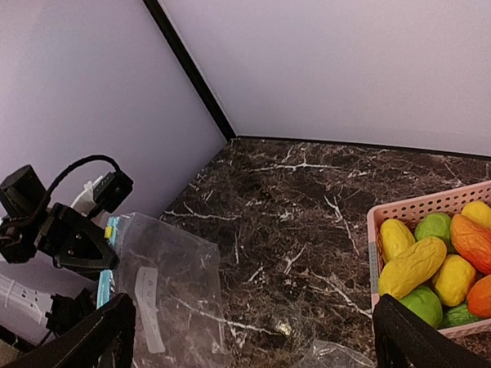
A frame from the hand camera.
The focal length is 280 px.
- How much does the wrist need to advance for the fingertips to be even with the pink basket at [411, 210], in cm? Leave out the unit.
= 26.2
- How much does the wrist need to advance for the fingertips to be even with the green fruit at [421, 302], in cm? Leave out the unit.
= 11.4
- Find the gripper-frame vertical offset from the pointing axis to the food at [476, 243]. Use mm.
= down: 112
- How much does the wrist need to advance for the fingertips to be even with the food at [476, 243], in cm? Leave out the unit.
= 14.5
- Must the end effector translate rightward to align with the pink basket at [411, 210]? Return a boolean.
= True
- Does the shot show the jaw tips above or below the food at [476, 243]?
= Below
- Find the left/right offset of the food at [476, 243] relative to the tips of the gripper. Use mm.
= right: 284
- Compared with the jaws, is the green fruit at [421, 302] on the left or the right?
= right
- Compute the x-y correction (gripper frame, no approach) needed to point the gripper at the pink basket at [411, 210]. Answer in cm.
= right: 24.4 and down: 13.3
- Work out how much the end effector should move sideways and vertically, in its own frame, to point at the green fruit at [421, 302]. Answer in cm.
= right: 20.0 and down: 16.8
